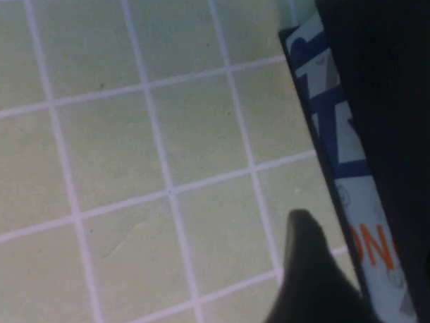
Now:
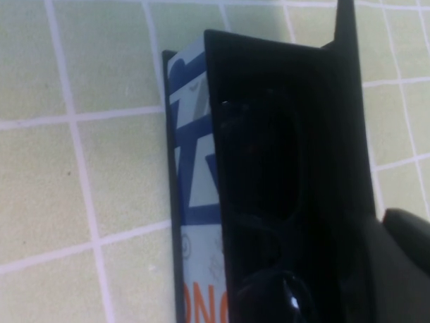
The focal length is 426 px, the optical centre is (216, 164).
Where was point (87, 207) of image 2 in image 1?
[244, 140]
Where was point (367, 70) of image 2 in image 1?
out of view
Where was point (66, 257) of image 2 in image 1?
[231, 179]
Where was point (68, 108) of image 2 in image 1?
[224, 61]
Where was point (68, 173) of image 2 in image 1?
[228, 114]
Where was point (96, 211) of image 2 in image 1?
[251, 144]
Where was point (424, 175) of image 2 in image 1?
out of view
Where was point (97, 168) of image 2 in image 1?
[249, 108]
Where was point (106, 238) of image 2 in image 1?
[259, 165]
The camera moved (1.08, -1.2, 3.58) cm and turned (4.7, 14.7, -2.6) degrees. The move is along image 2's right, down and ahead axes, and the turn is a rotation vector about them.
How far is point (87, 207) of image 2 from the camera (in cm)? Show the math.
Same point in image 1: (244, 140)
Lens distortion: small
With the camera's turn undone = (244, 140) rotated by (-4.7, -14.7, 2.6) degrees = (134, 174)
Shift in x = 134 - 87 = 47 px
Pixels from centre = 134 - 216 = -82 px
Depth = (focal length × move right - pixels from centre × move ahead) / shift = (426 × 1.08 - (-82) × 3.58) / 47 = (460.08 - (-293.56)) / 47 = 753.64 / 47 = 16.0 cm
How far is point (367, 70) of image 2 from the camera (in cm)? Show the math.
Same point in image 1: out of view, so can't triangulate
Depth by eye ≈ 26.8 cm
